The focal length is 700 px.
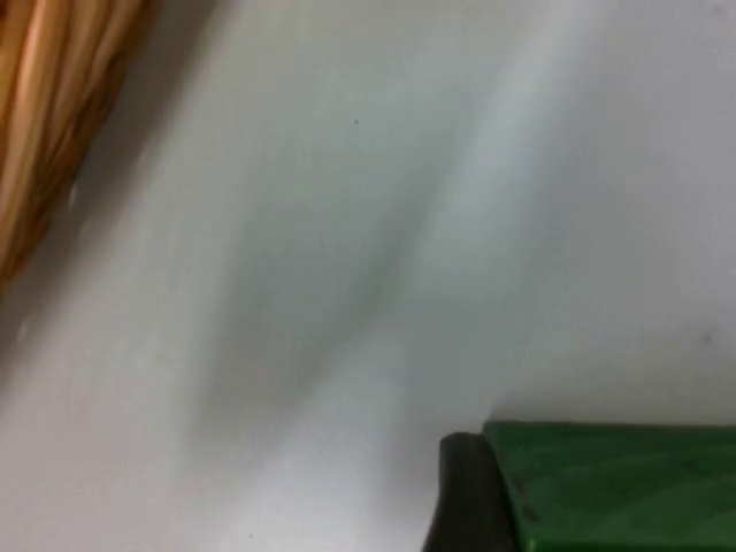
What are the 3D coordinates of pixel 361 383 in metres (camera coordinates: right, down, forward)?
(-0.001, 0.016, 0.128)

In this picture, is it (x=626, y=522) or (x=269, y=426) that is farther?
(x=269, y=426)

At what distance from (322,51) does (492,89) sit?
30 millimetres

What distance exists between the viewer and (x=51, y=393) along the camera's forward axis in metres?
0.133

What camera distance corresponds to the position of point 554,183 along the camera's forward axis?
0.122 m

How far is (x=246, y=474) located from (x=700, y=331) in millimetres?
85

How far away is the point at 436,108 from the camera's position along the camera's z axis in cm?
12.2

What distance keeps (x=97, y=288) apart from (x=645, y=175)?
0.100 metres

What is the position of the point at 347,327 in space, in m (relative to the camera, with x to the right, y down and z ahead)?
(-0.003, 0.006, 0.127)

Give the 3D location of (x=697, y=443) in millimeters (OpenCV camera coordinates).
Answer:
(55, 24, 117)

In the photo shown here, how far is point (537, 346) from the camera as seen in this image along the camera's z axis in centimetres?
12.5

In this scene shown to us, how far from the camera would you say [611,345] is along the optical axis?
0.407 ft

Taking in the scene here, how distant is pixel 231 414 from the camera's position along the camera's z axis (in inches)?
5.14

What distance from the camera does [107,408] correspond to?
0.434ft

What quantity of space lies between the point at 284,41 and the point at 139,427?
0.075m

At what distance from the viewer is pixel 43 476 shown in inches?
5.30

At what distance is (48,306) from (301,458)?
0.055m

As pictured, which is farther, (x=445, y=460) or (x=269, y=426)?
(x=269, y=426)

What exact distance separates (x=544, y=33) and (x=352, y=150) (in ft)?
0.124

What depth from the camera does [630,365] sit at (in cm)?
12.4

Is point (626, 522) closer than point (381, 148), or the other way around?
point (626, 522)
